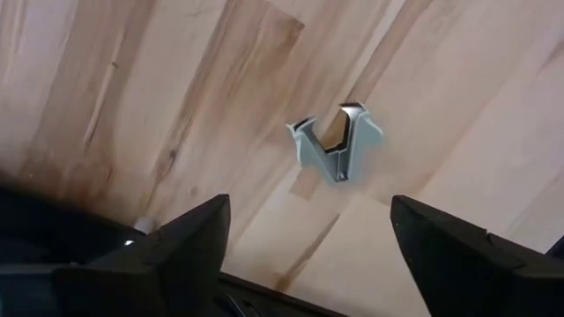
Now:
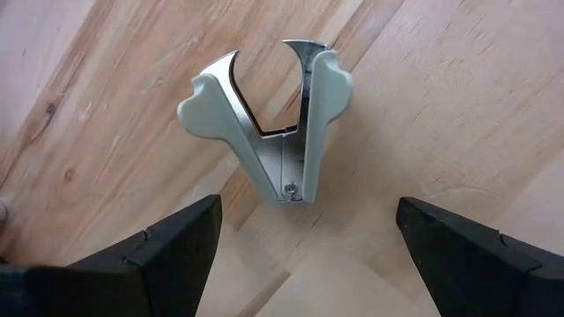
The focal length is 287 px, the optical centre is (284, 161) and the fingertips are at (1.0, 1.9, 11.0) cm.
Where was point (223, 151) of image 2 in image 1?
[293, 160]
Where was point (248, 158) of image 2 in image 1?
[321, 167]
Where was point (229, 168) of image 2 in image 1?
[299, 169]
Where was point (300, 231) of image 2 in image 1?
[343, 192]
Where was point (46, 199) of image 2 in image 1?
[180, 210]
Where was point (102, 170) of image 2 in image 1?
[217, 184]
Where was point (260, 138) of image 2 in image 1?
[326, 155]
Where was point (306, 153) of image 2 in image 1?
[351, 160]
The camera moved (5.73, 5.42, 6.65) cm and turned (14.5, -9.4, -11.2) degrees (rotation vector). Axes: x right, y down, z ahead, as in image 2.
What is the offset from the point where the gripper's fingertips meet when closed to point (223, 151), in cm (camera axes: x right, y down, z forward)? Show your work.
Match in image 1: (293, 160)
Lens distortion: small
With the camera's turn undone = (293, 160) rotated by (-14.5, 9.4, 11.2) degrees = (335, 241)
Shift in x = 335 - 223 = 112 px
Pixels from centre = 335 - 284 = 51 px
Depth = (focal length * move right - pixels from centre * move ahead) / shift = (287 * 5.73 - 51 * 6.65) / 112 = (1644.51 - 339.15) / 112 = 1305.36 / 112 = 11.7 cm
Right of the camera = (x - centre x) * depth / focal length = (223 - 284) * 11.7 / 287 = -2.5 cm
Down from the camera = (y - centre y) * depth / focal length = (151 - 161) * 11.7 / 287 = -0.4 cm
Offset = (right, down, depth) - fingertips = (-2.5, -0.4, 11.7) - (1.0, 1.9, 11.0) = (-3.5, -2.3, 0.7) cm
Between the fingers? no
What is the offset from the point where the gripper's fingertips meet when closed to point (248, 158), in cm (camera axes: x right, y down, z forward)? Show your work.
Match in image 1: (321, 167)
Lens distortion: small
With the camera's turn undone = (321, 167) rotated by (-14.5, 9.4, 11.2) degrees = (363, 256)
Shift in x = 363 - 248 = 115 px
Pixels from centre = 363 - 284 = 79 px
Depth = (focal length * move right - pixels from centre * move ahead) / shift = (287 * 5.73 - 79 * 6.65) / 115 = (1644.51 - 525.35) / 115 = 1119.16 / 115 = 9.7 cm
Right of the camera = (x - centre x) * depth / focal length = (248 - 284) * 9.7 / 287 = -1.2 cm
Down from the camera = (y - centre y) * depth / focal length = (158 - 161) * 9.7 / 287 = -0.1 cm
Offset = (right, down, depth) - fingertips = (-1.2, -0.1, 9.7) - (1.0, 1.9, 11.0) = (-2.2, -2.0, -1.3) cm
Between the fingers? no
